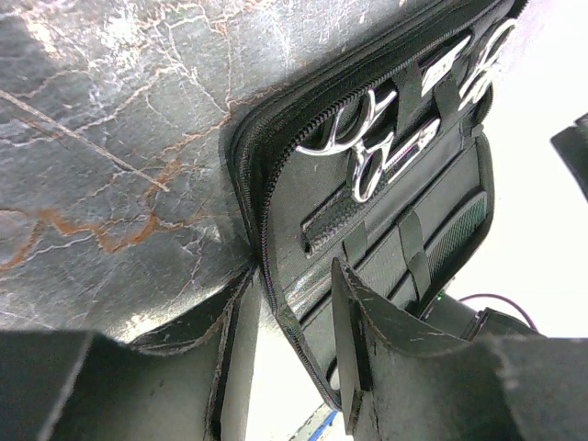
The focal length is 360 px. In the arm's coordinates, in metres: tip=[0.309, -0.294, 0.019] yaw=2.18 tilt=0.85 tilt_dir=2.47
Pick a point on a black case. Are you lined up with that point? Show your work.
Black case: pixel (407, 238)
Going straight down, the gripper lands at: (283, 259)
Gap right in the picture: about 0.106 m
Gap up in the picture: about -0.051 m (measured parallel to the ground, though from here the point appears above the landing spot)
Picture right, in the arm's axes = (cos(yaw), sin(yaw)) = (cos(2.18), sin(2.18)) = (-0.572, 0.820)
Picture up, in the arm's axes = (-sin(yaw), cos(yaw)) = (-0.820, -0.572)
Move = gap right * picture right + gap up * picture up = 0.106 * (-0.572, 0.820) + (-0.051) * (-0.820, -0.572) = (-0.019, 0.116) m
Goal = tip + move = (0.309, -0.294) + (-0.019, 0.116) = (0.290, -0.178) m
Distance to move = sqrt((-0.019)^2 + 0.116^2) = 0.118 m
Lined up (within 0.02 m)? 0.118 >= 0.02, so no
